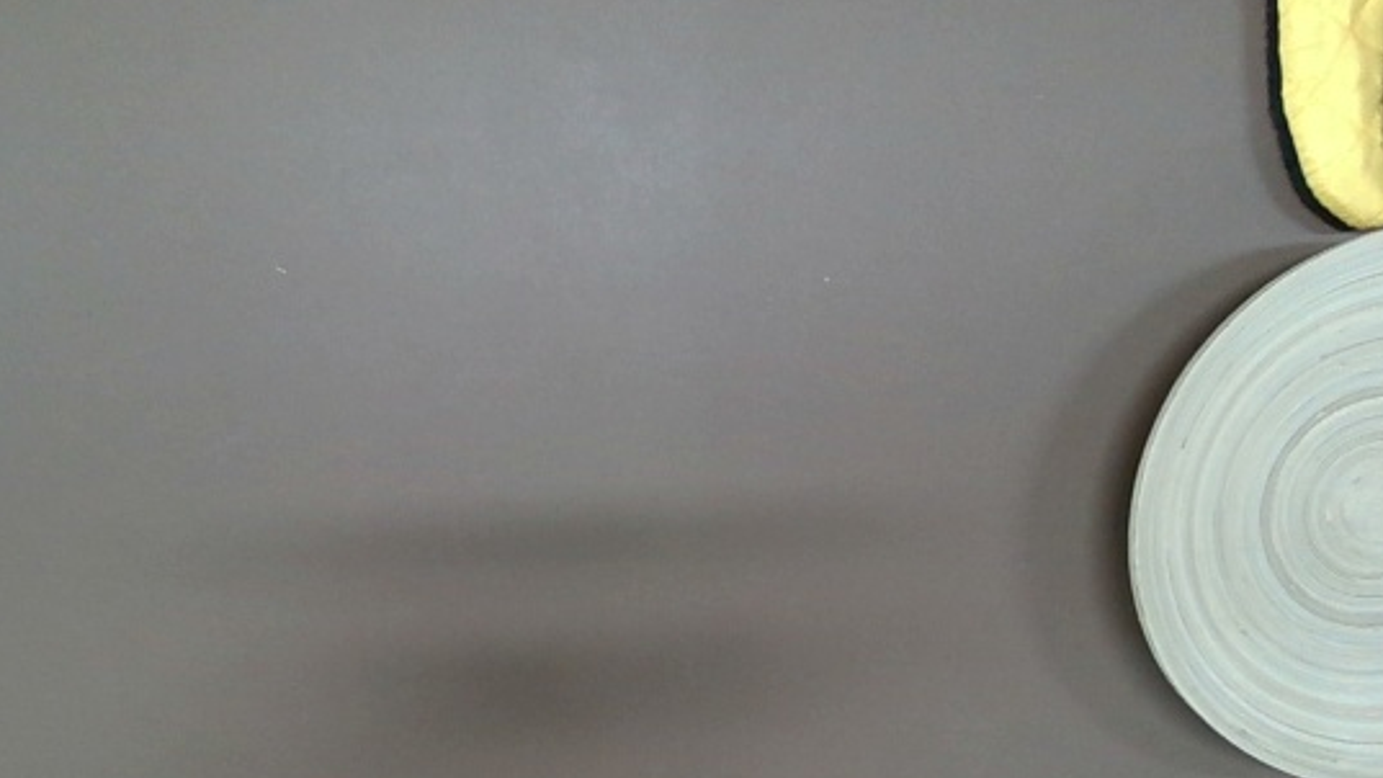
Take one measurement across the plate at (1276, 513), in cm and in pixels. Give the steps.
Physical size ~ 25.7 cm
Edge pixels: (1274, 282), (1274, 763)
Apparent size = 763 - 282 = 481 px
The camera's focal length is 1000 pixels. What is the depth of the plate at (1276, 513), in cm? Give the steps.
Distance from the camera = focal length * physical size / apparent size = 1000 * 25.7 / 481 = 53.4 cm
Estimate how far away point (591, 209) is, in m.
0.509
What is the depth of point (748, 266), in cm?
51.5
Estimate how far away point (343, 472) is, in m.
0.527
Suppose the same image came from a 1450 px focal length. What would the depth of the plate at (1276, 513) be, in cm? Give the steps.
Distance from the camera = focal length * physical size / apparent size = 1450 * 25.7 / 481 = 77.5 cm
